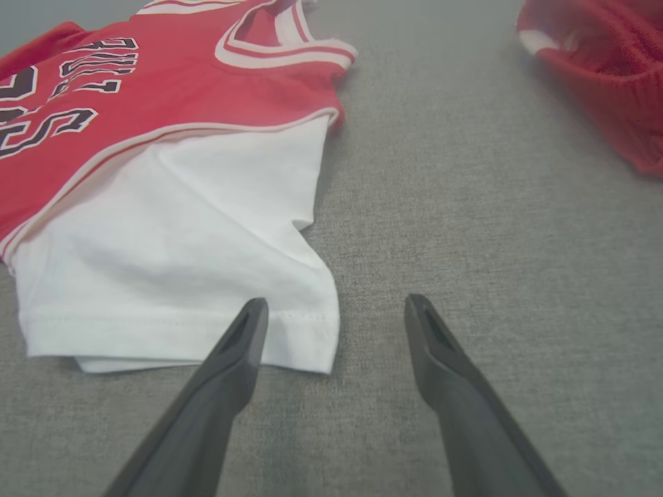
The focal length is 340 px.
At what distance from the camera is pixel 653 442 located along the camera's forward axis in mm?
90

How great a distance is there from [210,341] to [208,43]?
0.698 ft

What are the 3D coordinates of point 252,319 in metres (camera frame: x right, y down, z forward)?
(-0.021, 0.019, 0.092)

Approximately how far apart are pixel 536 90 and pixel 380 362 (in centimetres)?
15.0

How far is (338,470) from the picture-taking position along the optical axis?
93 mm

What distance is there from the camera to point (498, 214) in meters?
0.128

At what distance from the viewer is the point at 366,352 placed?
0.107 m

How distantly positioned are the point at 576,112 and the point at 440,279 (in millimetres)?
107

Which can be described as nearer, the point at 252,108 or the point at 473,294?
the point at 473,294

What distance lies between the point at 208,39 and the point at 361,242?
0.679 ft

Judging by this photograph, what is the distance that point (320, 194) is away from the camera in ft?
0.469

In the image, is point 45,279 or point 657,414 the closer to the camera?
point 657,414

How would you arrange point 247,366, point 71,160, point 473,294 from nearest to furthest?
point 247,366, point 473,294, point 71,160

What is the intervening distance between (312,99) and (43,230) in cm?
13.3

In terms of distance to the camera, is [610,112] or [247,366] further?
[610,112]

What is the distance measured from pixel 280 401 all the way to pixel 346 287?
0.042m

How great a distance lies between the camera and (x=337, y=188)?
143 millimetres

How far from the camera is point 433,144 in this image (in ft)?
0.492

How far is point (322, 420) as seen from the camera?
10.0 centimetres

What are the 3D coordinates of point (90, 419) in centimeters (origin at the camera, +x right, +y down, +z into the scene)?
(-8.0, 5.7, 11.0)

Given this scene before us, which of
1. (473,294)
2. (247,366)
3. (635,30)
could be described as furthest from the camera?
(635,30)

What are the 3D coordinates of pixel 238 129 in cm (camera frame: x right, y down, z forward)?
(-4.2, -5.4, 15.3)

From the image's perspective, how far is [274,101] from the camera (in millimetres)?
176
